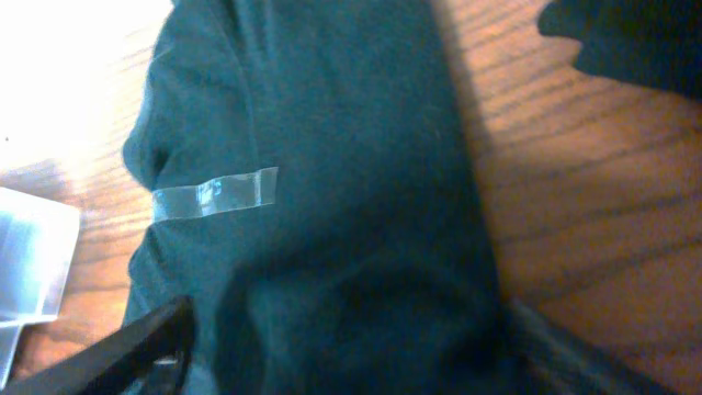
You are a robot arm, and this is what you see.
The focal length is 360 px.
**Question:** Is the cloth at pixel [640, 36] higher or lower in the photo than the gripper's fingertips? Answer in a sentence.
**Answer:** In the photo, the cloth at pixel [640, 36] appears higher than the gripper's fingertips.

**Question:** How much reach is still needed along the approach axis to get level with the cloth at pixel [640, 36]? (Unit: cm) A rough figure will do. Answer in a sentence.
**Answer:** Looking down the gripper's axis, the fingertips are behind the cloth at pixel [640, 36] by 2 cm.

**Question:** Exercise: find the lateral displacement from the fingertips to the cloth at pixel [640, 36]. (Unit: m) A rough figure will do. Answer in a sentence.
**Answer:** The side offset from the fingertips to the cloth at pixel [640, 36] works out to 0.07 m to the right.

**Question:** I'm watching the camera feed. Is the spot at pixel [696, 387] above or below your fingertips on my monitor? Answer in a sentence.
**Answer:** In the photo, the spot at pixel [696, 387] is below the fingertips.

